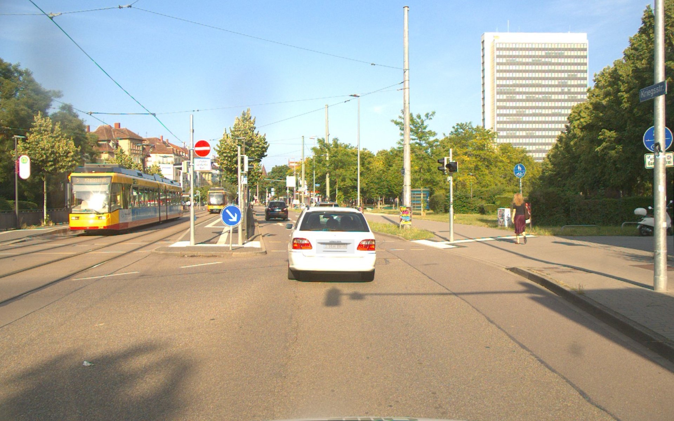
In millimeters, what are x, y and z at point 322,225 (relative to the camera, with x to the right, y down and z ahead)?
(-374, 327, 10524)

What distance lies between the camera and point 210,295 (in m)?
9.14

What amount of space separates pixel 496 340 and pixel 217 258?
10217mm

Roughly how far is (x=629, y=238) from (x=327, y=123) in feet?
141

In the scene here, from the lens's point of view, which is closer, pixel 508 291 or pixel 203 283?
pixel 508 291

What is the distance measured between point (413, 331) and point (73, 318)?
443 centimetres

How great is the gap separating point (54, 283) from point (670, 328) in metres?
9.80

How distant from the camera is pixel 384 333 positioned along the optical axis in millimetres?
6798

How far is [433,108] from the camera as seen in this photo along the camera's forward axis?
48.2 m

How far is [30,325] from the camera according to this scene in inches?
275

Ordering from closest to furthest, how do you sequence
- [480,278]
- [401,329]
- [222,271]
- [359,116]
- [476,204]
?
1. [401,329]
2. [480,278]
3. [222,271]
4. [359,116]
5. [476,204]

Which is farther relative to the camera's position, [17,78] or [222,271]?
[17,78]

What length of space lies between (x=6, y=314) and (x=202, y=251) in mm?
8817

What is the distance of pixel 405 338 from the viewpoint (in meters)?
6.41

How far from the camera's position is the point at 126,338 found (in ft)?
20.9

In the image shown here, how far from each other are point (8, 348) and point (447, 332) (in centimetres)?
482

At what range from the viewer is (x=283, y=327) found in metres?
7.00

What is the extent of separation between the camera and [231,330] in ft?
22.3

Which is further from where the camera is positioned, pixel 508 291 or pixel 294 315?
pixel 508 291

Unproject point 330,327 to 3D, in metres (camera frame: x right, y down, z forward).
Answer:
(-0.15, 1.42, 7.02)

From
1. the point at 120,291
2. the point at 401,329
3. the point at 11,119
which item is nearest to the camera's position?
the point at 401,329

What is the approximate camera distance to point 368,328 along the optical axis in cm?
701

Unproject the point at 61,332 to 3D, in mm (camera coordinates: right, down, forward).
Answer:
(-3246, 1384, 6544)
